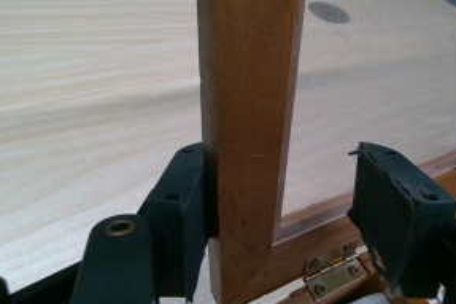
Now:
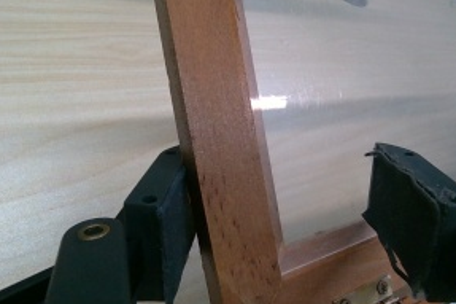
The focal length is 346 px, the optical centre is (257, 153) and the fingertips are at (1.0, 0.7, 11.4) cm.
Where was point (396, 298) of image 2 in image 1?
[356, 254]
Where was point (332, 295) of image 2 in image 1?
[307, 258]
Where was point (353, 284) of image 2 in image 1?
[326, 249]
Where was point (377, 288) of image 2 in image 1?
[344, 249]
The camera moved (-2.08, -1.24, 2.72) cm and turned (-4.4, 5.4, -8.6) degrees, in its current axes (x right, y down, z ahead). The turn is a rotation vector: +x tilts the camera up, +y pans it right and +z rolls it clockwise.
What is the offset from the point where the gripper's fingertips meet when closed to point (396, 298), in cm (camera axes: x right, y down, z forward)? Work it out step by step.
In image 1: (356, 254)
Lens distortion: small
Corrected for the turn = (356, 254) rotated by (4.4, -5.4, 8.6) degrees = (307, 235)
Disparity in x = 307 − 396 = -89 px
Pixels from centre = 307 − 257 = 50 px
Depth = (focal length × move right − pixels from centre × move ahead) / disparity = (346 × (-2.08) − 50 × 2.72) / (-89) = (-719.68 − 136) / (-89) = -855.68 / (-89) = 9.6 cm
Right of the camera = (x − centre x) × depth / focal length = (396 − 257) × 9.6 / 346 = 3.9 cm
Down from the camera = (y − centre y) × depth / focal length = (298 − 153) × 9.6 / 346 = 4.0 cm
Offset = (right, down, depth) − fingertips = (3.9, 4.0, 9.6) − (1.0, 0.7, 11.4) = (2.9, 3.3, -1.8) cm
If I closed now, would that point be between the fingertips? no
